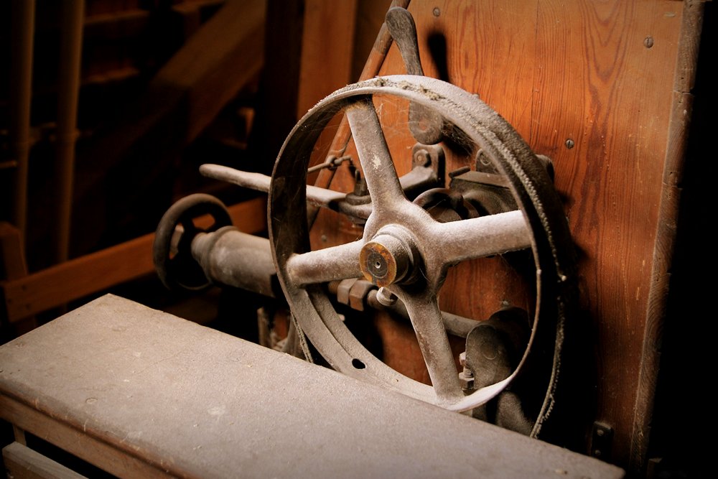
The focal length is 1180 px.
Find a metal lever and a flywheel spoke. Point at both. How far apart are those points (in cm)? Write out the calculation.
Metal lever: pixel (413, 62), depth: about 142.5 cm
Flywheel spoke: pixel (374, 156), depth: about 136.2 cm
Difference across the image: about 12.7 cm
Depth difference = 142.5 - 136.2 = 6.3 cm
Distance = sqrt(difference across the image^2 + depth difference^2) = sqrt(12.7^2 + 6.3^2) = 14.2 cm
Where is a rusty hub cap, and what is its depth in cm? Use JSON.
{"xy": [385, 260], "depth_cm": 133.7}
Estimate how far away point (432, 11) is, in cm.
147.4
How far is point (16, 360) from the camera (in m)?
1.451
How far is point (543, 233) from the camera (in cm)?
121.3
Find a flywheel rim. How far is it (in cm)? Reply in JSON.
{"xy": [506, 164], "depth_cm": 121.3}
